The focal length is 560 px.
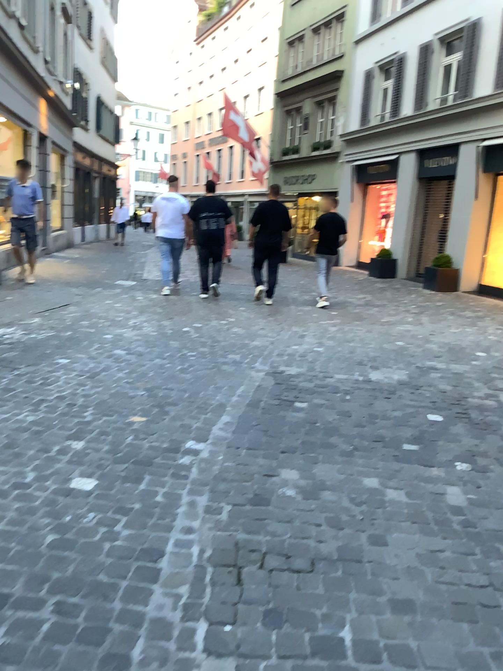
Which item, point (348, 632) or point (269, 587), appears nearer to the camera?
point (348, 632)

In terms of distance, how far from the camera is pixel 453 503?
2594 mm

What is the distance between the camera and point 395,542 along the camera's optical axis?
7.36ft

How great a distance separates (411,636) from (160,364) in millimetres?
3283

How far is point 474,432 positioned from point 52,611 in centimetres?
273

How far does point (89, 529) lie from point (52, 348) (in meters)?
2.87

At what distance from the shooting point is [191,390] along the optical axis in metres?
4.08

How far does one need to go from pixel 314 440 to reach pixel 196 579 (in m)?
1.46

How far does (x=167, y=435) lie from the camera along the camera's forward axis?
10.6 feet

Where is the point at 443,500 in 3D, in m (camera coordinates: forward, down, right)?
(2.62, 0.81, 0.90)

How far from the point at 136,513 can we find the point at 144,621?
644 mm

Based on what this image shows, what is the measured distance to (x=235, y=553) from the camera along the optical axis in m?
2.13

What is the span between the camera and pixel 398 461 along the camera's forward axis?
3041mm

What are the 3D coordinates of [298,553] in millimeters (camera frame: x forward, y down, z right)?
(2141, 862, 185)

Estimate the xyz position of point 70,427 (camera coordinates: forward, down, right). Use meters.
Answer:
(3.19, 0.57, -1.03)

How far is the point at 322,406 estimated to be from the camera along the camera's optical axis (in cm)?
389

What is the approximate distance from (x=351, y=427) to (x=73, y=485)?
175 cm

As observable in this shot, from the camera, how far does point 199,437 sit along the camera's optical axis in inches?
127

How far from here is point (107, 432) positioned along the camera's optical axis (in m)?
3.17
